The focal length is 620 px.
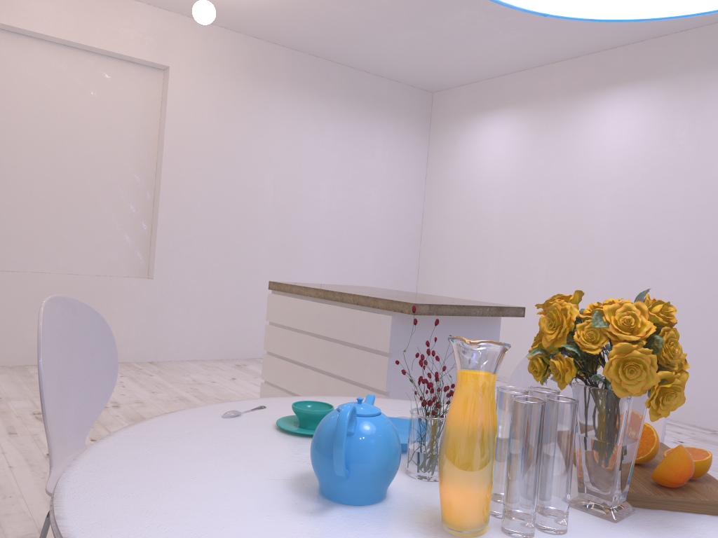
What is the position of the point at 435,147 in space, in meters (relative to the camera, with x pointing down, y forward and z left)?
(-1.34, 6.85, -0.85)

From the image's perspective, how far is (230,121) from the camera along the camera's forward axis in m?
5.53

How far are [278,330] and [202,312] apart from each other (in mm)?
2481

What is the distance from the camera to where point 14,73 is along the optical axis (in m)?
4.64

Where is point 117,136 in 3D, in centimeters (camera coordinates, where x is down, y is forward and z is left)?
(-109, 510, 198)

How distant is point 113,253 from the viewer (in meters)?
5.13

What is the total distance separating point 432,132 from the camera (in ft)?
22.7

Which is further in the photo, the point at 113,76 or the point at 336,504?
the point at 113,76

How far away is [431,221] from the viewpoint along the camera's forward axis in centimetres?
683

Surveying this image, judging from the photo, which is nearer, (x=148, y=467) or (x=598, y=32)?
(x=148, y=467)

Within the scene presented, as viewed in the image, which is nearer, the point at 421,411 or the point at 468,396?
the point at 468,396

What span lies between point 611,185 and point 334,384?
3.44 m

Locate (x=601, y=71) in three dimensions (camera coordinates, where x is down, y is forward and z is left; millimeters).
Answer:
(-1673, 5253, -2053)

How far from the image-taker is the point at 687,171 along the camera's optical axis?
15.2 ft

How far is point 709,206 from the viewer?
14.7 ft

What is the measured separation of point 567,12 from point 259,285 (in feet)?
16.3

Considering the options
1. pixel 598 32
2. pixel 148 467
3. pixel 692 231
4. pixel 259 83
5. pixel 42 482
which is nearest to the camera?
pixel 148 467

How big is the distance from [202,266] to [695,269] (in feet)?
12.9

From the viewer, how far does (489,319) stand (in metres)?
2.81

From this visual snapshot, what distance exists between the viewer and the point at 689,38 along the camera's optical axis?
4676mm

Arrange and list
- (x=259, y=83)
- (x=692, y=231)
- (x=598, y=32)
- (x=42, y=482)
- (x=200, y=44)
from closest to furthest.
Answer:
(x=42, y=482) < (x=692, y=231) < (x=598, y=32) < (x=200, y=44) < (x=259, y=83)

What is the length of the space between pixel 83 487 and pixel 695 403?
4.62 meters

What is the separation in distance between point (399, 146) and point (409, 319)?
4.44 metres
